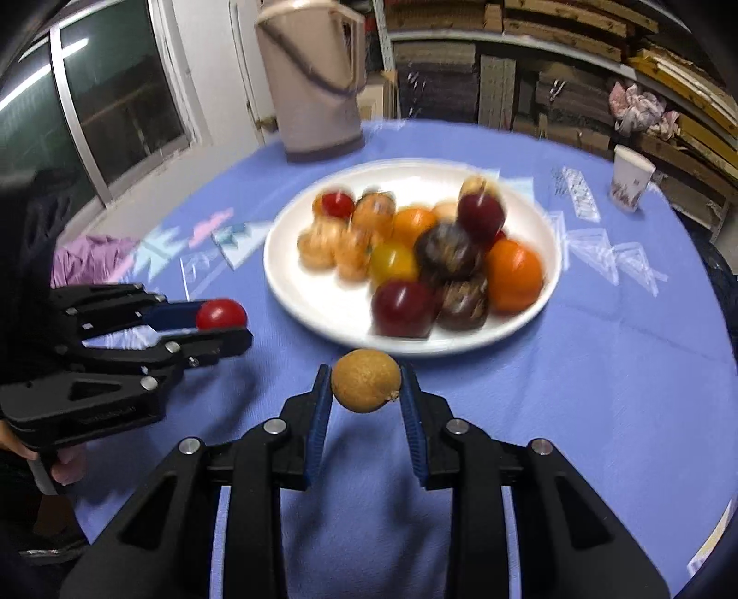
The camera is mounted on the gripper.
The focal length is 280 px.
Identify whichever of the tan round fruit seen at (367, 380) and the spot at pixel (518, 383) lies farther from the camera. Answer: spot at pixel (518, 383)
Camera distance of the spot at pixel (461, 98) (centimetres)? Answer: 100.3
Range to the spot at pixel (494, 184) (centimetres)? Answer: 26.5
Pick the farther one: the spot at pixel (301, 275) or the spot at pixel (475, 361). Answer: spot at pixel (301, 275)
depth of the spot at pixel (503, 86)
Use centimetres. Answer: 86.3
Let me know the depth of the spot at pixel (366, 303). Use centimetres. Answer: 21.3
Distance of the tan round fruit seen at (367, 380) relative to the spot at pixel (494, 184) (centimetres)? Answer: 26.5
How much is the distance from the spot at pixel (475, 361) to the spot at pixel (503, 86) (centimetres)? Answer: 132.5
